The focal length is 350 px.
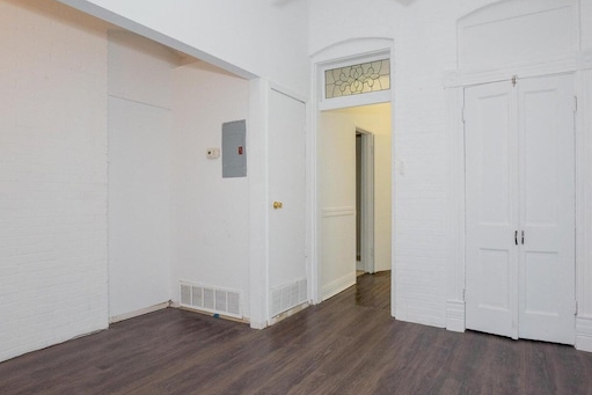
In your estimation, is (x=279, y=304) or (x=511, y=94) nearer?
(x=511, y=94)

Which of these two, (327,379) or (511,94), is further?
(511,94)

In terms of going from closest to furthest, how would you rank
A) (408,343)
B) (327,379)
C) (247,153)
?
(327,379) → (408,343) → (247,153)

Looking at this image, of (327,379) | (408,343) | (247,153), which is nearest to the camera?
(327,379)

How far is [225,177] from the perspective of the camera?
402 centimetres

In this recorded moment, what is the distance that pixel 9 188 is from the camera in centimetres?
302

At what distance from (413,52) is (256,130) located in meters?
1.87

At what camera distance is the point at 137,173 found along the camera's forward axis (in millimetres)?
4119

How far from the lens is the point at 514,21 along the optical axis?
3.20 meters

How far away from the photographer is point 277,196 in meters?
3.86

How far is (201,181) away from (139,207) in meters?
0.74

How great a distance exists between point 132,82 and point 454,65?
3.49 meters

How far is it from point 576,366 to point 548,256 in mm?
896

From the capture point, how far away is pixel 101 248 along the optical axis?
3.66 m

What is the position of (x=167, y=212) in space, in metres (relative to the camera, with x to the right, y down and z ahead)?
(-1.57, 0.18, 4.43)

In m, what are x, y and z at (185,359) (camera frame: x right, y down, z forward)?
(-0.90, 1.33, 2.98)

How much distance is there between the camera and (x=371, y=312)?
4027 millimetres

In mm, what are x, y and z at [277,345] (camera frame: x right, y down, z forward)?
(-160, 1326, 3202)

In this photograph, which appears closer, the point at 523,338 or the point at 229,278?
the point at 523,338

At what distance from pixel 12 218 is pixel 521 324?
179 inches

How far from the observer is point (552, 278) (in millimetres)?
3065

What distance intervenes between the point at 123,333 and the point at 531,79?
4.58 m

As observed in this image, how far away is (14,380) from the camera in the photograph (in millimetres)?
2703
